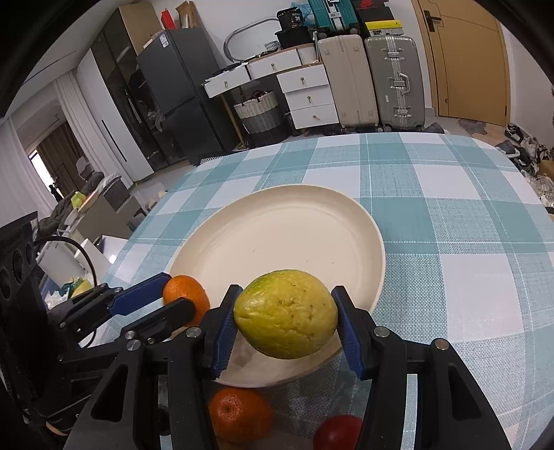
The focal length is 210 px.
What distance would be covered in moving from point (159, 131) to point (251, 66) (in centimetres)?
141.8

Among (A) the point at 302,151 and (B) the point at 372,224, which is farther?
(A) the point at 302,151

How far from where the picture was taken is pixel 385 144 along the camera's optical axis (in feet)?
0.938

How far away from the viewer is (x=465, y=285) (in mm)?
116

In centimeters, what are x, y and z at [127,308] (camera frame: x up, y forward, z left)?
(-5.4, 12.5, 12.4)

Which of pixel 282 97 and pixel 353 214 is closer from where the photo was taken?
pixel 353 214

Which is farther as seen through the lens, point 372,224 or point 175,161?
point 175,161

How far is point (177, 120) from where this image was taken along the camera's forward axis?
1.652 metres

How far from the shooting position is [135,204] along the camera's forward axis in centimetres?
139.5

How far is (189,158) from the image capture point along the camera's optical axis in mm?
2016

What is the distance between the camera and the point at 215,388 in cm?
12.4

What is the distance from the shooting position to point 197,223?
0.291 meters

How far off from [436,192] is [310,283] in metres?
0.194

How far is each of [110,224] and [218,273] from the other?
1.129 meters

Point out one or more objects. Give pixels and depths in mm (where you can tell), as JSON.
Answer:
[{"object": "yellow-green fruit", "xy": [286, 313], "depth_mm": 83}, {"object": "orange mandarin", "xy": [239, 415], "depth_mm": 84}, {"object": "red fruit", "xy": [338, 433]}]

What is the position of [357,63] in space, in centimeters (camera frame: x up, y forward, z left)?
(115.0, 96.7, -46.3)

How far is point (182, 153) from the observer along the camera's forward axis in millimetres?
2102

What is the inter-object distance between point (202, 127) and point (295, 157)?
5.889ft
